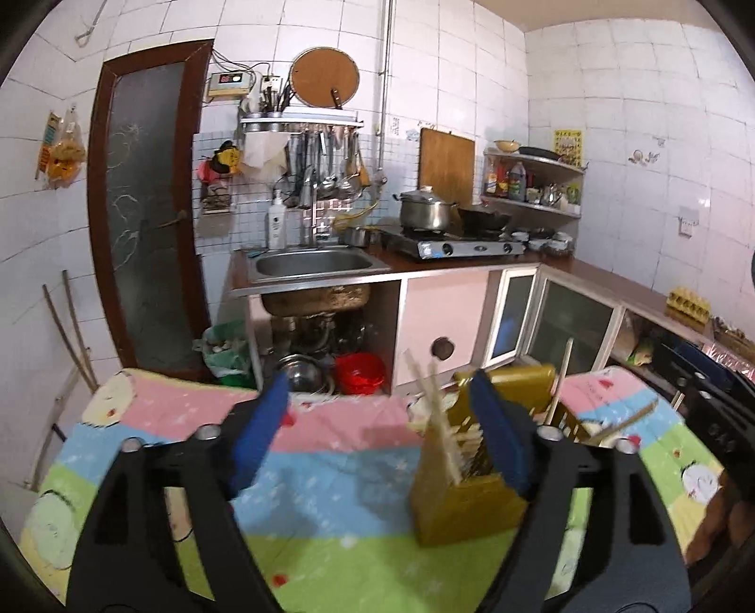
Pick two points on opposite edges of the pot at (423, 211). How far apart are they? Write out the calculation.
Actual size ≈ 23.5 cm
Opposite edges: (400, 208), (451, 208)
Size in pixels = 451 − 400 = 51 px
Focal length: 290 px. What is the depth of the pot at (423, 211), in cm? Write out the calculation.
Distance = focal length × actual size / size in pixels = 290 × 23.5 / 51 = 133.6 cm
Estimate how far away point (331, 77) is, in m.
1.141
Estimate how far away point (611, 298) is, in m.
1.073
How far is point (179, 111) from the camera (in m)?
0.908
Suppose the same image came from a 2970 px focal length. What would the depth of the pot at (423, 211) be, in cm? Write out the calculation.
Distance = focal length × actual size / size in pixels = 2970 × 23.5 / 51 = 1368.5 cm
